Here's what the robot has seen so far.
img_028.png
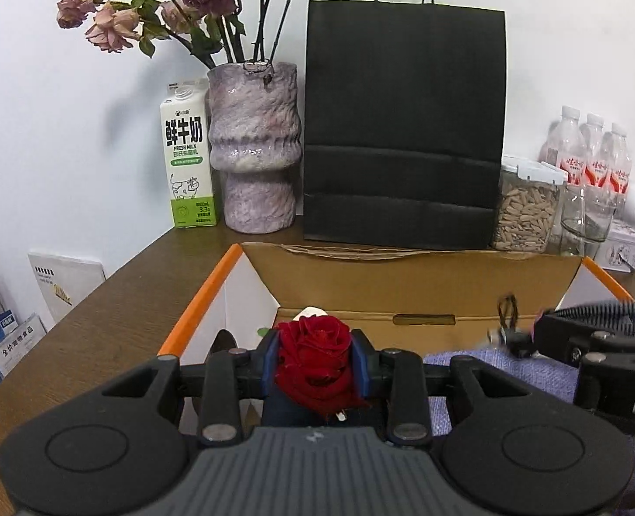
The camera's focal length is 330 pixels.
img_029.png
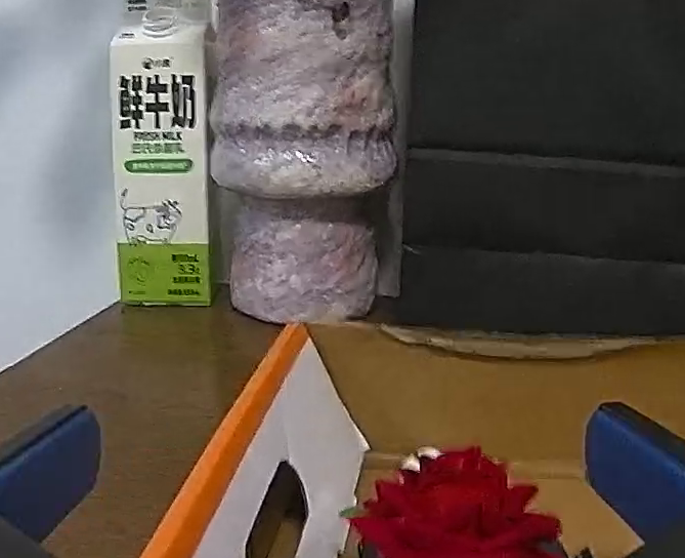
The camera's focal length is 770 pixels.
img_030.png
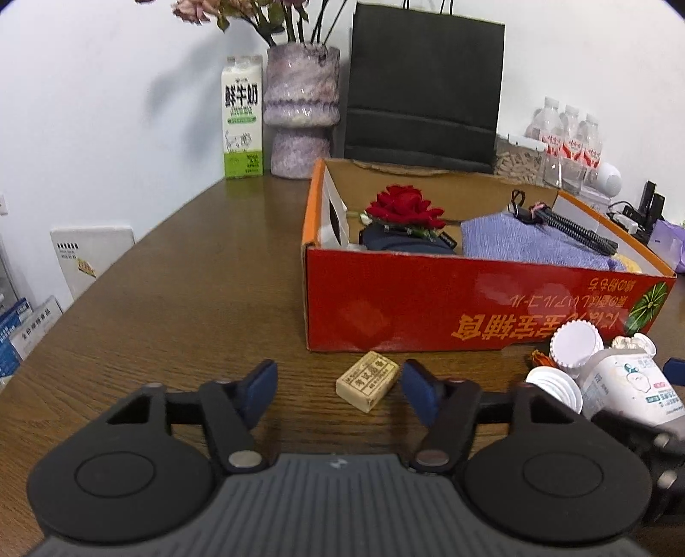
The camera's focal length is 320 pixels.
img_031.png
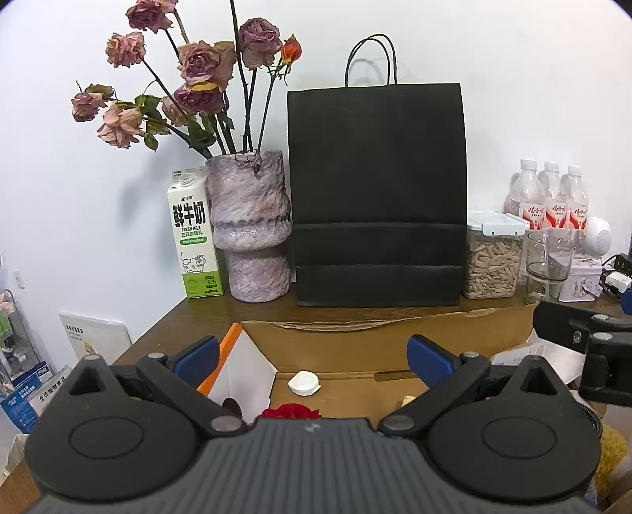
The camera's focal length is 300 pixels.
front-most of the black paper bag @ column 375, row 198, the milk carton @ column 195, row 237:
the black paper bag
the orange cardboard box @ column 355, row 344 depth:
27.8 cm
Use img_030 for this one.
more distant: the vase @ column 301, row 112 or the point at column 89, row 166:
the point at column 89, row 166
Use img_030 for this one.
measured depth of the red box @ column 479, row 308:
17.1 cm
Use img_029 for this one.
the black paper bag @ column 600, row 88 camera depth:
45.3 cm
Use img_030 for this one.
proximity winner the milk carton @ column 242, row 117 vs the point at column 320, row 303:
the point at column 320, row 303
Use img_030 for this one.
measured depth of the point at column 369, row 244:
25.3 cm
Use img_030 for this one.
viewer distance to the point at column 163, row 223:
36.0 cm
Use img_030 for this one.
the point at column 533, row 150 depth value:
46.4 cm
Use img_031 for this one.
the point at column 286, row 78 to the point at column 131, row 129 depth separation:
12.9 cm
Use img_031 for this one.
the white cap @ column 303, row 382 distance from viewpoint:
27.4 cm
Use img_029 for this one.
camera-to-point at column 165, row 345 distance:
50.1 cm
